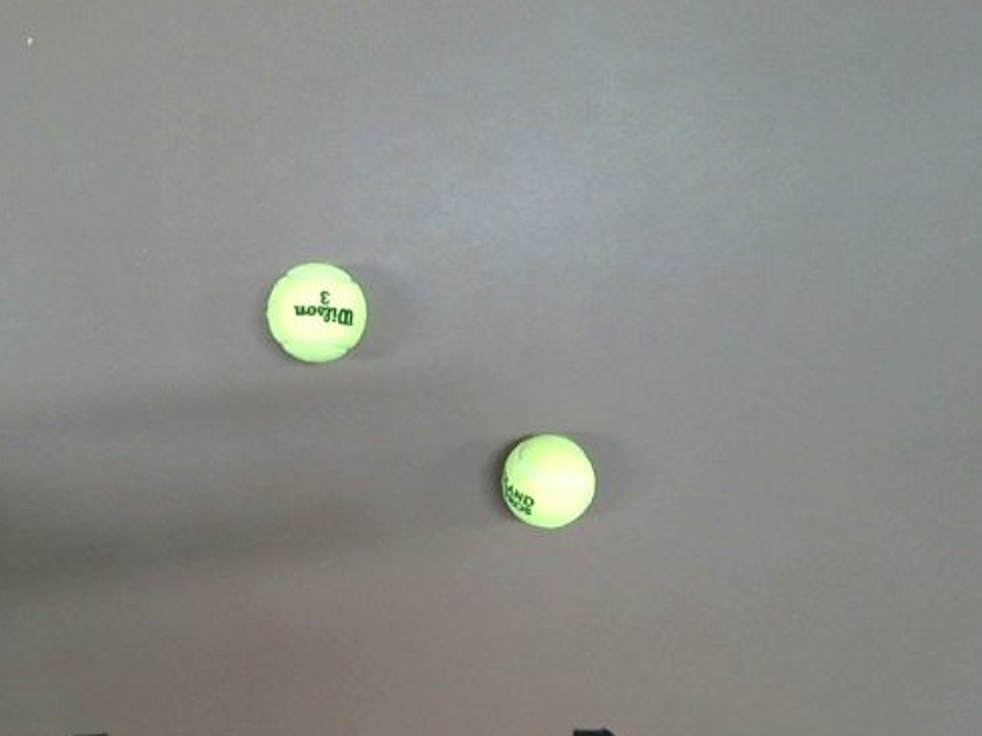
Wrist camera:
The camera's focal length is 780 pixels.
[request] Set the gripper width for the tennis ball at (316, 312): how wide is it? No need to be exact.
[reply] Best guess: 6 centimetres.
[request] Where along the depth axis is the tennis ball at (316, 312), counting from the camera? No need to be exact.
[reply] The depth is 52 centimetres.
